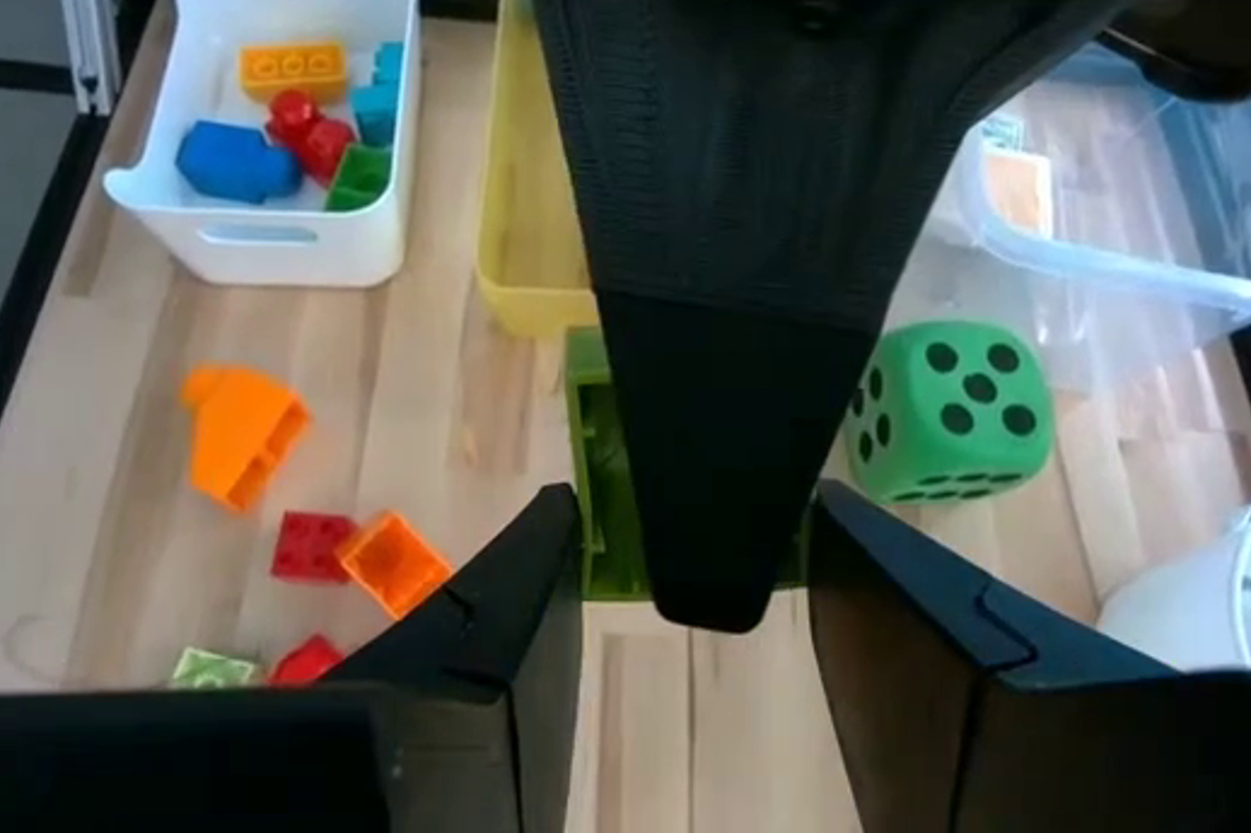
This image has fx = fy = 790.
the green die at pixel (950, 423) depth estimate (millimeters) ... 373
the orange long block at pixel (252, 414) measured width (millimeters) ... 58
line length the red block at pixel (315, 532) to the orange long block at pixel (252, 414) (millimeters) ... 67
